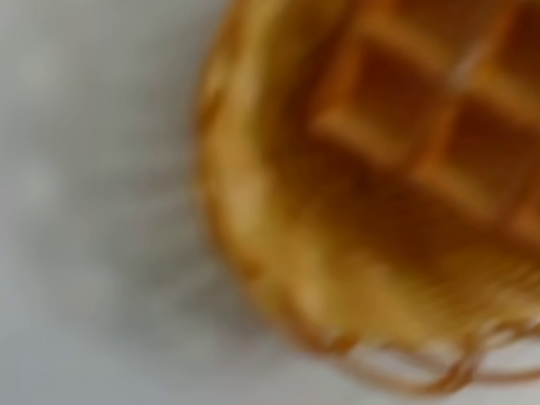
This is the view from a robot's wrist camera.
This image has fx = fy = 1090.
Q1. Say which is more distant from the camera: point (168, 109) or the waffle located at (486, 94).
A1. Point (168, 109).

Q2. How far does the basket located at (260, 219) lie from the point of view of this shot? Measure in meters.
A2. 0.230 m.

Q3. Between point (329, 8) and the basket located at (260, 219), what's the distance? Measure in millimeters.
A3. 46 mm.

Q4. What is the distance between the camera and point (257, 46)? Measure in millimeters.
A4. 230 mm.

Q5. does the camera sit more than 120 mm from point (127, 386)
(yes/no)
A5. Yes.

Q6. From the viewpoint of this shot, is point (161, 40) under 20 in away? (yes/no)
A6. Yes.

